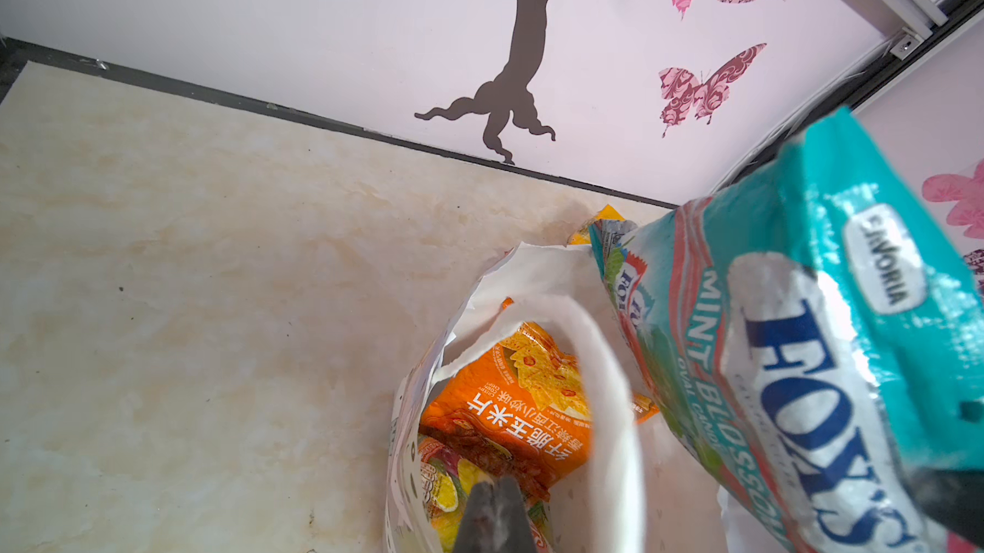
1. How far past the fingertips, in the pointing direction, is the teal packet at (804,319) (mm)? Roughly is fine. Digits only.
12
2. How far past the fingertips, in the pointing direction, is the orange snack packet at (508,412) (mm)? Roughly is fine. Digits only.
137
3. In gripper terms, how much left/right and up/down until the tool tip points at the teal packet at (804,319) (mm)? Roughly is fine. Digits only. Count right and down as positive.
+74, -45
4. Lateral shift needed to align the end effector with the orange snack packet at (508,412) (mm)? Roughly is fine. Digits only. Positive means right.
+15
